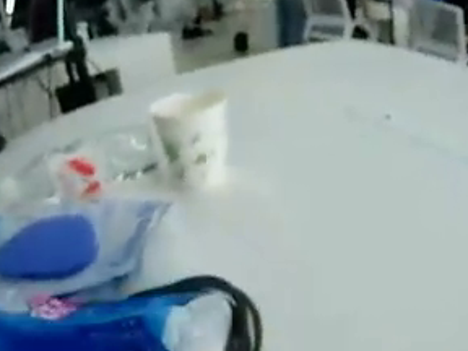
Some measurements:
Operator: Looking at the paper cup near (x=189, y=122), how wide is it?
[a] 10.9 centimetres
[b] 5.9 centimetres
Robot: [b]
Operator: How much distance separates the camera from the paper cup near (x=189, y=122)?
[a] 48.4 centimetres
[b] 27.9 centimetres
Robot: [b]
